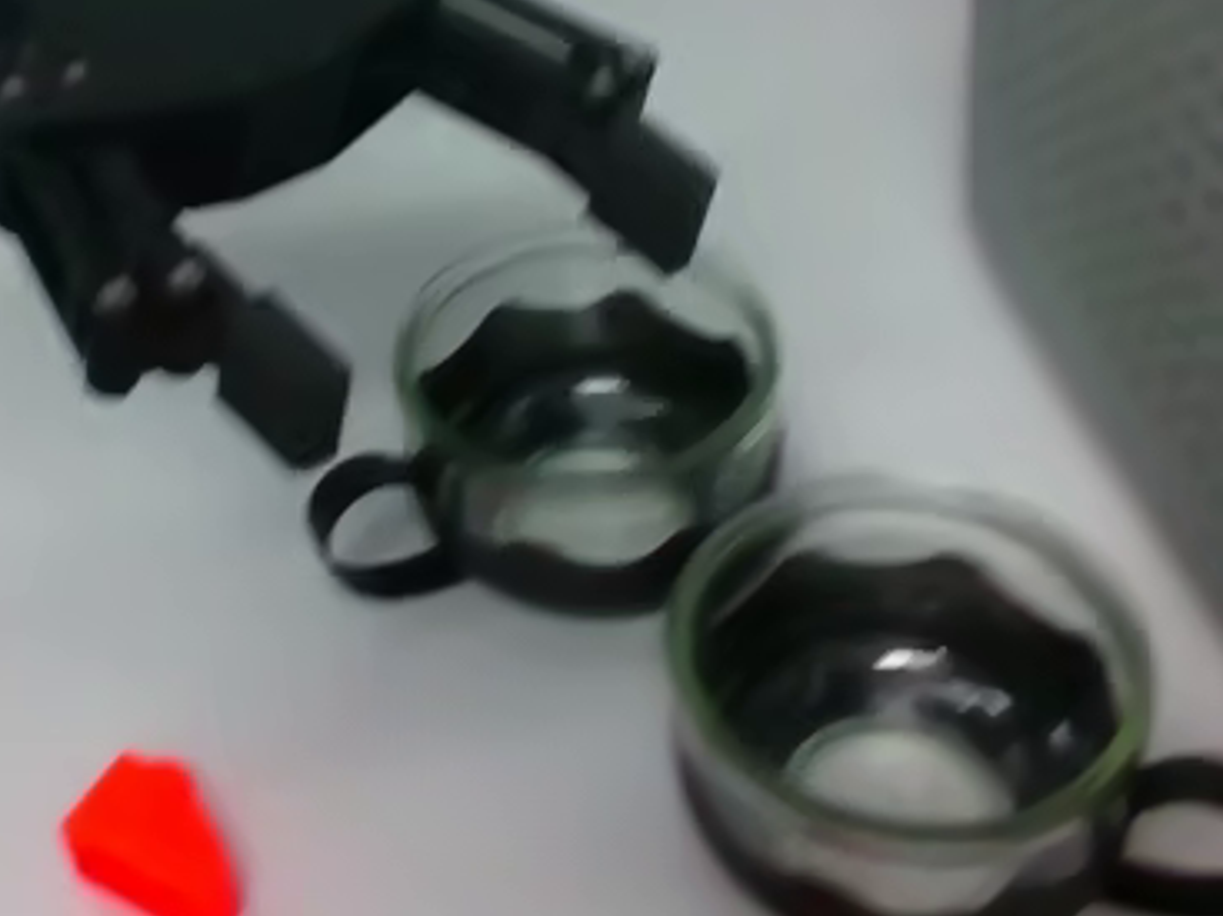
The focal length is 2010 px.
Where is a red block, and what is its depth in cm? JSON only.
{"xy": [144, 837], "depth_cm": 34.8}
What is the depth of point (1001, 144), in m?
0.417
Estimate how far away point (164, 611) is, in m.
0.404
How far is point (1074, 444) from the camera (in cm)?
40.7
